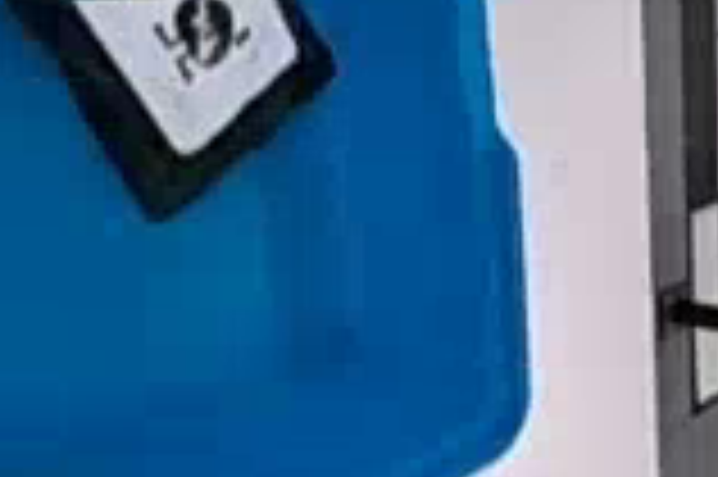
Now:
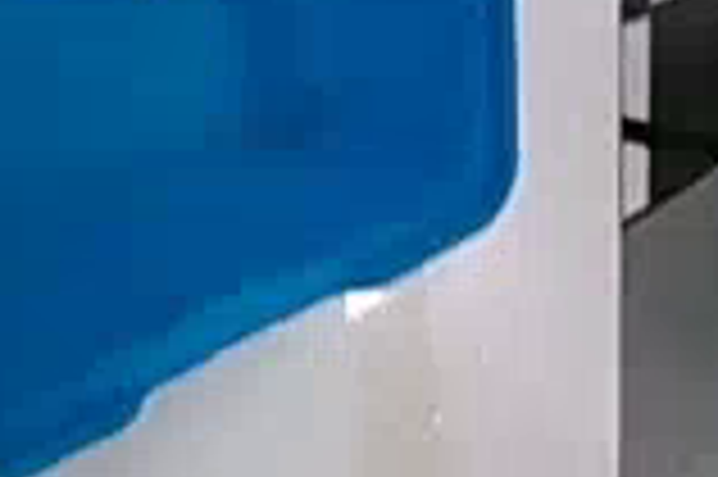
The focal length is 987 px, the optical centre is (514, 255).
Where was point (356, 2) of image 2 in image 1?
[384, 249]
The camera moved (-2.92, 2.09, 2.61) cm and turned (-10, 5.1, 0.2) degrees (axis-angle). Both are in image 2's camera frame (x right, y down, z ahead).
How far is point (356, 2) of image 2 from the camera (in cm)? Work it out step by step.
Match in image 1: (384, 249)
Lens distortion: small
Without the rotation = (384, 249) rotated by (10, -5.1, -0.2) degrees = (290, 74)
Parallax in y = 74 − 2 = 72 px
Pixels from centre = 74 − 255 = -181 px
Depth = (focal length × move down − pixels from centre × move ahead) / parallax = (987 × 2.09 − (-181) × 2.61) / 72 = (2062.83 − (-472.41)) / 72 = 2535.24 / 72 = 35.2 cm
